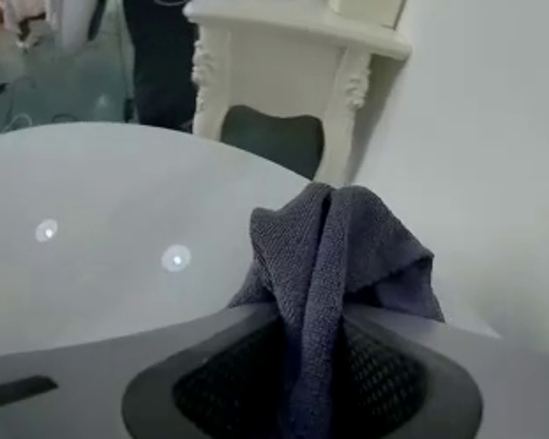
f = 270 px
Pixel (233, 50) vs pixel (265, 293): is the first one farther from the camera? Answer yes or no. Yes.
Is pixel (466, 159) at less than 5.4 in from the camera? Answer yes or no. No.
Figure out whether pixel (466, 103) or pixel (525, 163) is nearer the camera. Pixel (525, 163).
